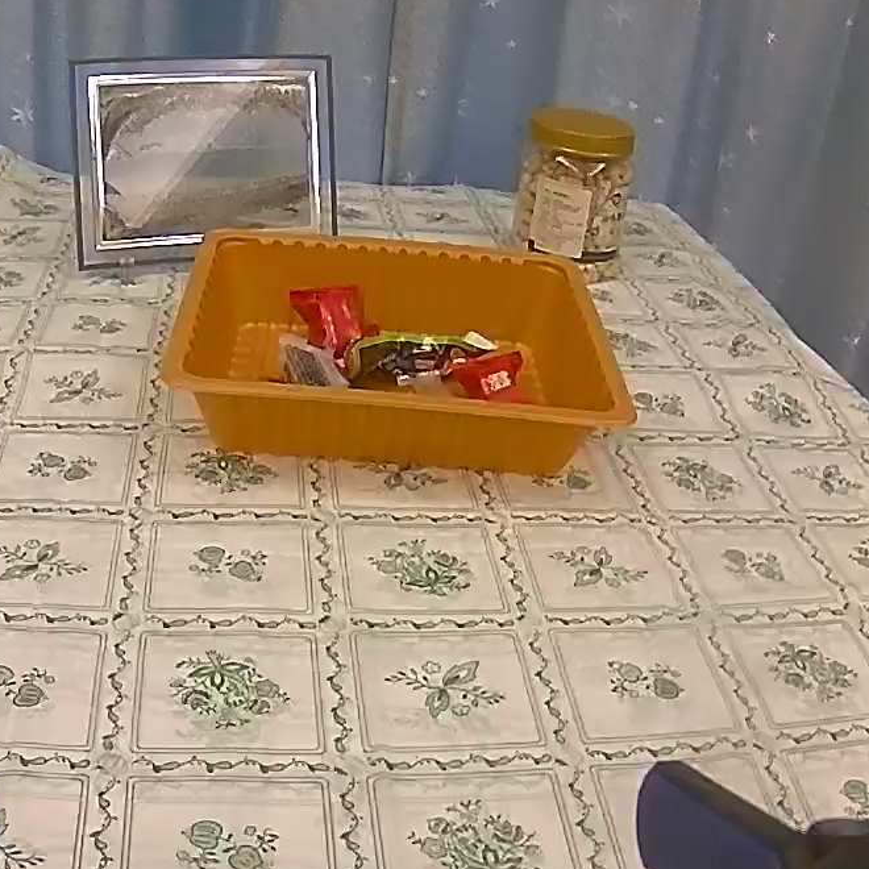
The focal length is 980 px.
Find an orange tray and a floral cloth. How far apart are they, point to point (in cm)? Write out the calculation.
Orange tray: pixel (419, 289), depth ≈ 69.2 cm
Floral cloth: pixel (316, 740), depth ≈ 42.3 cm
Difference in the image plane ≈ 27.6 cm
Depth difference = 69.2 - 42.3 = 26.9 cm
Distance = sqrt(difference in the image plane^2 + depth difference^2) = sqrt(27.6^2 + 26.9^2) = 38.5 cm
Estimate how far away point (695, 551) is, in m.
0.541
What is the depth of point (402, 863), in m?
0.375
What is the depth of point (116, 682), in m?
0.440
